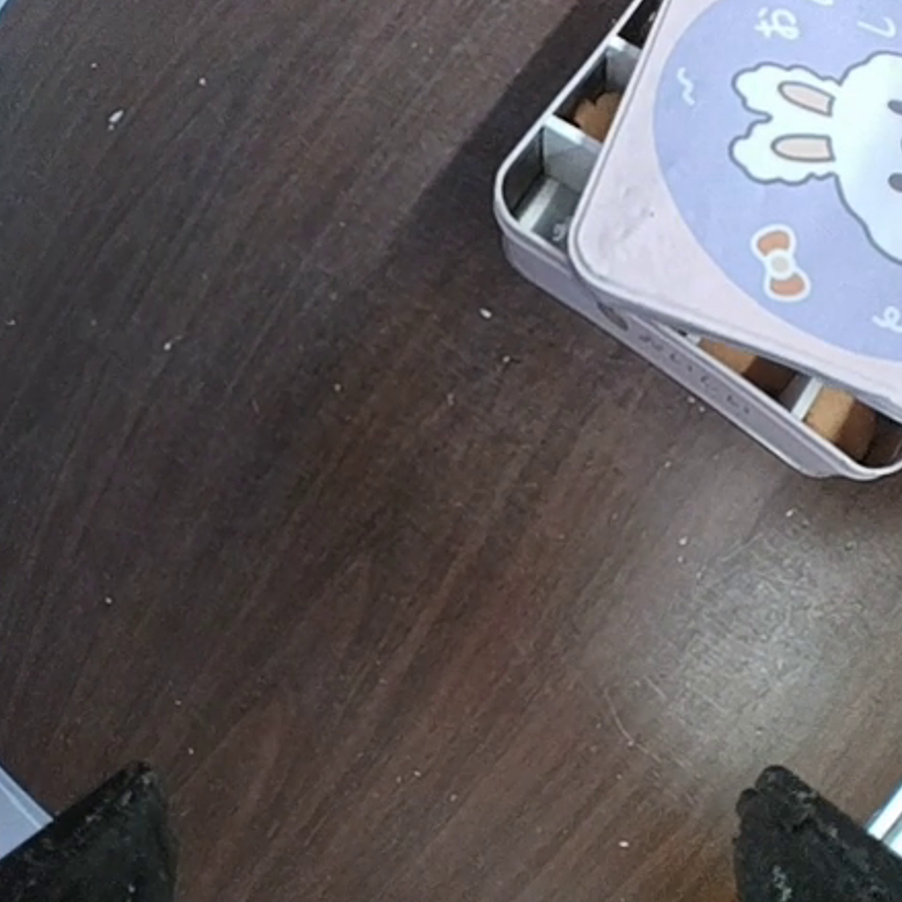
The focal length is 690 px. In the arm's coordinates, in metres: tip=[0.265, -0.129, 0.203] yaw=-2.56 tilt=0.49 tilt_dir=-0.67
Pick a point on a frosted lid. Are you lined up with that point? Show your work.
Frosted lid: at (837, 181)
Spot straight below the gripper: (530, 603)
Error right in the picture ≈ 0.110 m
Error up in the picture ≈ 0.150 m
Picture right, in the arm's axes = (cos(yaw), sin(yaw)) = (cos(-2.56), sin(-2.56)) = (-0.836, -0.549)
Picture up, in the arm's axes = (-sin(yaw), cos(yaw)) = (0.549, -0.836)
Move = error right × picture right + error up × picture up = 0.110 × (-0.836, -0.549) + 0.150 × (0.549, -0.836) = (-0.010, -0.186) m
Goal = tip + move = (0.265, -0.129) + (-0.010, -0.186) = (0.255, -0.315) m
Length of the move = √((-0.010)² + (-0.186)²) = 0.186 m
Lined up (within 0.02 m)? 0.186 ≥ 0.02, so no
